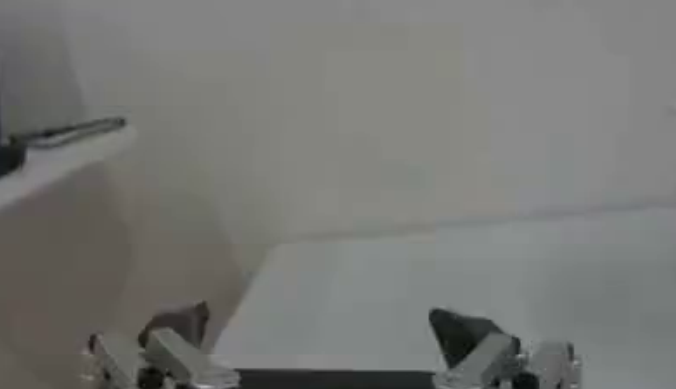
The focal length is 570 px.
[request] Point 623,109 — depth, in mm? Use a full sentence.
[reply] From where the picture was taken, point 623,109 is about 706 millimeters away.
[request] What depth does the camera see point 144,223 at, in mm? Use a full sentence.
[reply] The camera sees point 144,223 at a depth of 875 millimeters.
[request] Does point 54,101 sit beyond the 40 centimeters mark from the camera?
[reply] Yes
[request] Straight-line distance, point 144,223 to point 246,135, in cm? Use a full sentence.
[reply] The estimated distance from point 246,135 to point 144,223 is 23.0 centimeters.
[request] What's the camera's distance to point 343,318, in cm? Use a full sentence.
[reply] Point 343,318 is at a depth of 60.1 centimeters.
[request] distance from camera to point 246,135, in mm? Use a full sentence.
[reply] The depth of point 246,135 is 797 millimeters.
